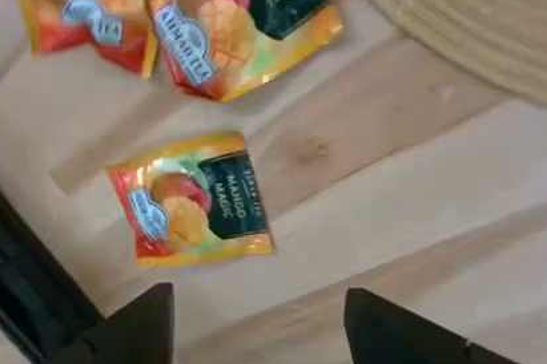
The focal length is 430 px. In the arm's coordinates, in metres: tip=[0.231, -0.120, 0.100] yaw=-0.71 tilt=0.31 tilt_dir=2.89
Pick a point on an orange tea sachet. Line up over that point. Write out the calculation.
Orange tea sachet: pixel (185, 186)
Going straight down, the gripper lands at: (311, 169)
Gap right in the image ~ -0.064 m
Gap up in the image ~ -0.017 m
Image right, in the arm's axes = (cos(yaw), sin(yaw)) = (cos(-0.71), sin(-0.71)) = (0.758, -0.652)
Image up, in the arm's axes = (-sin(yaw), cos(yaw)) = (0.652, 0.758)
Move = gap right * image right + gap up * image up = -0.064 * (0.758, -0.652) + (-0.017) * (0.652, 0.758) = (-0.060, 0.029) m
Goal = tip + move = (0.231, -0.120) + (-0.060, 0.029) = (0.171, -0.091) m
Length of the move = sqrt((-0.060)**2 + 0.029**2) = 0.067 m
Lined up before the move (within 0.02 m)? 0.067 >= 0.02, so no
